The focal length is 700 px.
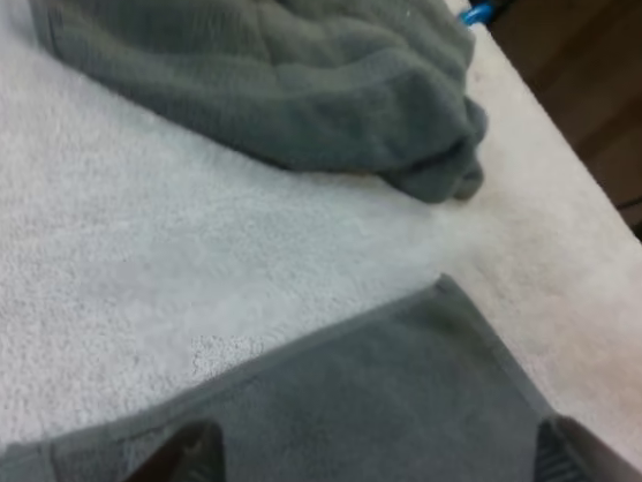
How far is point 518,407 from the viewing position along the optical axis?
1.252 feet

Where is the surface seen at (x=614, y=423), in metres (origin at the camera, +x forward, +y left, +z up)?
(0.415, -0.176, -0.110)

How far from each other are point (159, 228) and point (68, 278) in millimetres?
53

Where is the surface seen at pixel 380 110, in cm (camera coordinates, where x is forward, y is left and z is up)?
(43.1, -3.7, 8.0)

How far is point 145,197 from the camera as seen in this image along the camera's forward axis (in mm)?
359

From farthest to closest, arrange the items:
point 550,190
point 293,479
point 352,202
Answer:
point 550,190 → point 352,202 → point 293,479

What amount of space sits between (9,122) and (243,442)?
0.610 feet

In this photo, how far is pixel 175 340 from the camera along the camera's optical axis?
0.326m

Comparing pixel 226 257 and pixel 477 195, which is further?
pixel 477 195

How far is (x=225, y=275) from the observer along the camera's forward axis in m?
0.358

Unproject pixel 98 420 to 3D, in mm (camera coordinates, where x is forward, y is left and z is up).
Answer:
(291, 90, -73)

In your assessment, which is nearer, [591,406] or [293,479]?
[293,479]

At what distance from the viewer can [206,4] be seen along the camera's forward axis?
37.7 cm

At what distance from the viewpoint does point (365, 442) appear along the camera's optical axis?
1.069 ft

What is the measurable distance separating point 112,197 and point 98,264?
0.039m

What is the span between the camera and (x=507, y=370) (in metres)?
0.391

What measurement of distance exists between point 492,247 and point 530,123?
0.479ft

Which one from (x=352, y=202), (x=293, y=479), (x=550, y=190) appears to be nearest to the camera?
(x=293, y=479)

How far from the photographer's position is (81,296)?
316mm

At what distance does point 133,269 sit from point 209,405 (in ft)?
0.255

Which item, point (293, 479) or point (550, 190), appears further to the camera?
point (550, 190)

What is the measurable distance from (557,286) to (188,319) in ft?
0.812

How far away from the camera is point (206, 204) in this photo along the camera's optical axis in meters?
0.375
